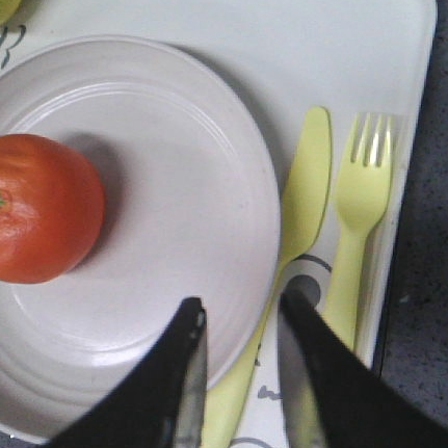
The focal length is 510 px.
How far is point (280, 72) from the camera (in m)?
0.269
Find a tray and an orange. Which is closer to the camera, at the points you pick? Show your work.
Tray: at (346, 18), depth ~ 26.6 cm
Orange: at (23, 207), depth ~ 22.0 cm
Compare the depths: 22.0 < 26.6
Closer to the camera: orange
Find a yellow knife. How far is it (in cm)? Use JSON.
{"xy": [298, 215], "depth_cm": 24.9}
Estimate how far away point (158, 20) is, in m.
0.292
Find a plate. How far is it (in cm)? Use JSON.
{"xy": [167, 235], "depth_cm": 26.5}
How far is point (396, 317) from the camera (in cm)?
23.6
